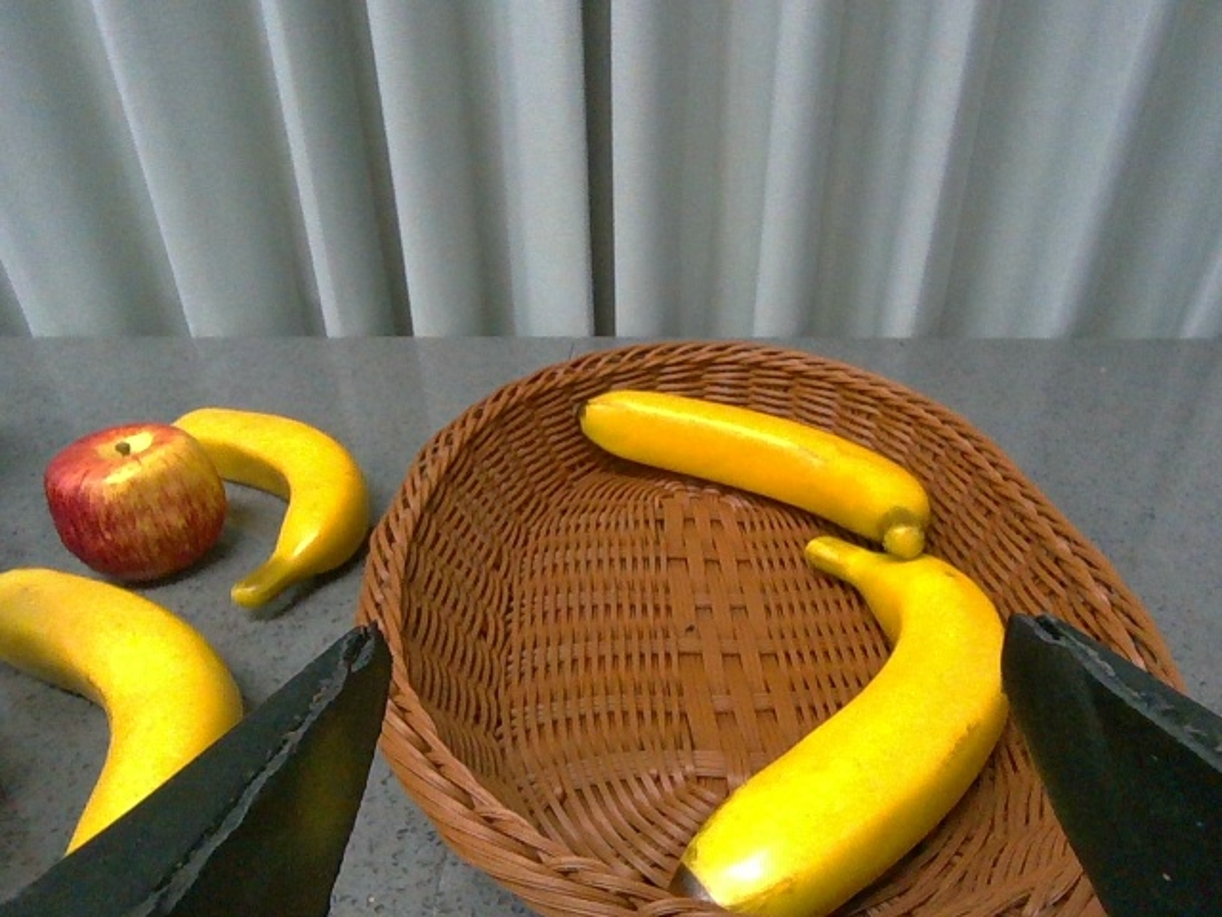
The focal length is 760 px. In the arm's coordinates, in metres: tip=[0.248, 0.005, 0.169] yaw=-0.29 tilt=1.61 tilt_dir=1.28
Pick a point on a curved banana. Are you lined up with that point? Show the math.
Curved banana: at (83, 635)
Going straight down, the gripper lands: below the image
Error right in the image ≈ -0.210 m
Error up in the image ≈ 0.141 m
Image right, in the arm's axes = (cos(yaw), sin(yaw)) = (cos(-0.29), sin(-0.29)) = (0.958, -0.286)
Image up, in the arm's axes = (-sin(yaw), cos(yaw)) = (0.286, 0.958)
Move = error right · image right + error up · image up = -0.210 · (0.958, -0.286) + 0.141 · (0.286, 0.958) = (-0.161, 0.195) m
Goal = tip + move = (0.248, 0.005) + (-0.161, 0.195) = (0.087, 0.200) m
Distance to move = √((-0.161)² + 0.195²) = 0.253 m
Lined up (within 0.02 m)? 0.253 ≥ 0.02, so no
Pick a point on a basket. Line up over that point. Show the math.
Basket: at (617, 635)
Going straight down, the gripper lands: below the image
Error right in the image ≈ -0.010 m
Error up in the image ≈ 0.168 m
Image right, in the arm's axes = (cos(yaw), sin(yaw)) = (cos(-0.29), sin(-0.29)) = (0.958, -0.286)
Image up, in the arm's axes = (-sin(yaw), cos(yaw)) = (0.286, 0.958)
Move = error right · image right + error up · image up = -0.010 · (0.958, -0.286) + 0.168 · (0.286, 0.958) = (0.038, 0.164) m
Goal = tip + move = (0.248, 0.005) + (0.038, 0.164) = (0.286, 0.169) m
Distance to move = √(0.038² + 0.164²) = 0.168 m
Lined up already (within 0.02 m)? 0.168 ≥ 0.02, so no
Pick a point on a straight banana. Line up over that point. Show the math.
Straight banana: at (795, 463)
Going straight down, the gripper lands: below the image
Error right in the image ≈ 0.076 m
Error up in the image ≈ 0.246 m
Image right, in the arm's axes = (cos(yaw), sin(yaw)) = (cos(-0.29), sin(-0.29)) = (0.958, -0.286)
Image up, in the arm's axes = (-sin(yaw), cos(yaw)) = (0.286, 0.958)
Move = error right · image right + error up · image up = 0.076 · (0.958, -0.286) + 0.246 · (0.286, 0.958) = (0.143, 0.214) m
Goal = tip + move = (0.248, 0.005) + (0.143, 0.214) = (0.391, 0.219) m
Distance to move = √(0.143² + 0.214²) = 0.257 m
Lined up already (within 0.02 m)? 0.257 ≥ 0.02, so no
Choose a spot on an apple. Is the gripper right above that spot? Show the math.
Apple: at (138, 505)
Going straight down, the gripper lands: below the image
Error right in the image ≈ -0.225 m
Error up in the image ≈ 0.212 m
Image right, in the arm's axes = (cos(yaw), sin(yaw)) = (cos(-0.29), sin(-0.29)) = (0.958, -0.286)
Image up, in the arm's axes = (-sin(yaw), cos(yaw)) = (0.286, 0.958)
Move = error right · image right + error up · image up = -0.225 · (0.958, -0.286) + 0.212 · (0.286, 0.958) = (-0.155, 0.267) m
Goal = tip + move = (0.248, 0.005) + (-0.155, 0.267) = (0.093, 0.272) m
Distance to move = √((-0.155)² + 0.267²) = 0.309 m
Lined up (within 0.02 m)? 0.309 ≥ 0.02, so no
